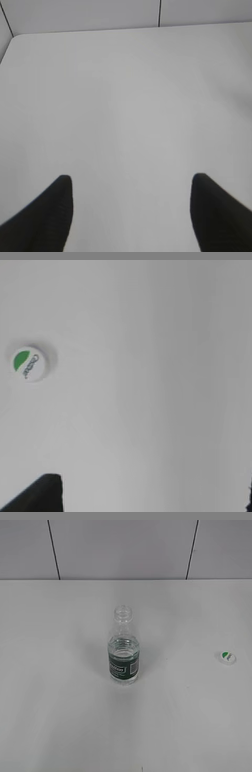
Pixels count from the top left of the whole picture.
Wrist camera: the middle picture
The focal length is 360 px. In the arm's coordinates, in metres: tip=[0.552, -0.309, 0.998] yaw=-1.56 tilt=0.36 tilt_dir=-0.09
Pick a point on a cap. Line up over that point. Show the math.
Cap: at (30, 363)
Where the gripper would land: (146, 437)
Offset right in the picture ≈ -0.098 m
Offset up in the picture ≈ 0.065 m
Picture right, in the arm's axes = (cos(yaw), sin(yaw)) = (cos(-1.56), sin(-1.56)) = (0.011, -1.000)
Picture up, in the arm's axes = (-sin(yaw), cos(yaw)) = (1.000, 0.011)
Move = offset right · picture right + offset up · picture up = -0.098 · (0.011, -1.000) + 0.065 · (1.000, 0.011) = (0.064, 0.099) m
New position = tip + move = (0.552, -0.309) + (0.064, 0.099) = (0.616, -0.210) m
Length of the move = √(0.064² + 0.099²) = 0.118 m
Lined up before the move (within 0.02 m)? 0.118 ≥ 0.02, so no
